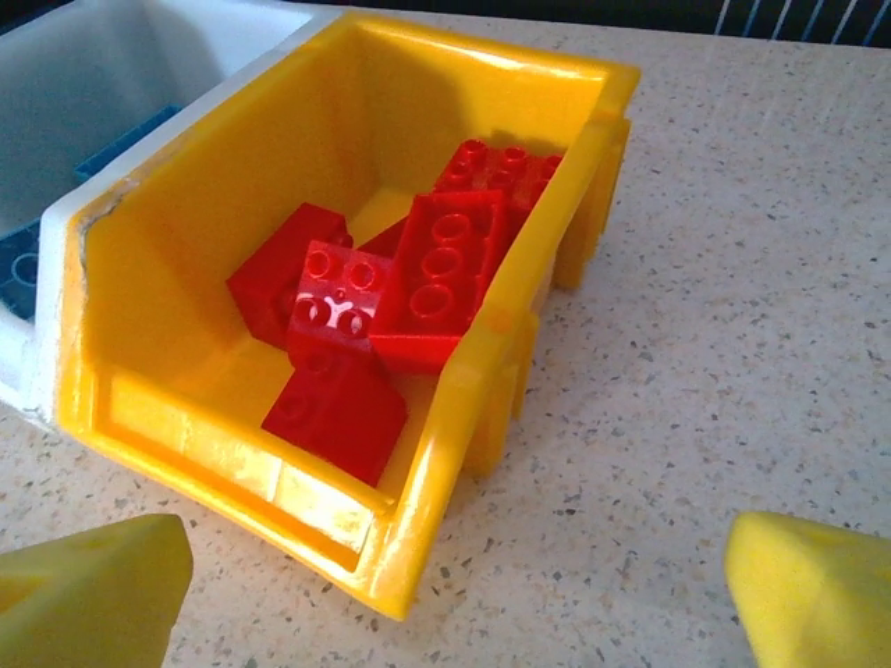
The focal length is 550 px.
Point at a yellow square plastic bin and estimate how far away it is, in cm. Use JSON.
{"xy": [351, 125], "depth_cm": 22.7}
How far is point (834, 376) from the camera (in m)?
0.197
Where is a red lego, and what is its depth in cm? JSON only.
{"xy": [453, 247], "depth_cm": 17.6}
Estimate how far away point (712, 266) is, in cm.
23.3
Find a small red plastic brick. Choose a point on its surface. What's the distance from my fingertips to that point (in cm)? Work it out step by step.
Where the fingertips would meet: at (455, 542), depth ~ 9.3 cm
Small red plastic brick: at (265, 281), depth ~ 19.0 cm
Ahead = object depth - fingertip depth = 19.0 - 9.3 = 9.7 cm
Right of the fingertips ~ -6.5 cm
Down from the fingertips ~ -5.5 cm
Distance = sqrt(ahead**2 + right**2 + down**2) = sqrt(9.7**2 + (-6.5)**2 + (-5.5)**2) = 12.9 cm
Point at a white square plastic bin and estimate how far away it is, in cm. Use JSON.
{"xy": [88, 70], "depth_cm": 24.4}
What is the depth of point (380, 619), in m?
0.155
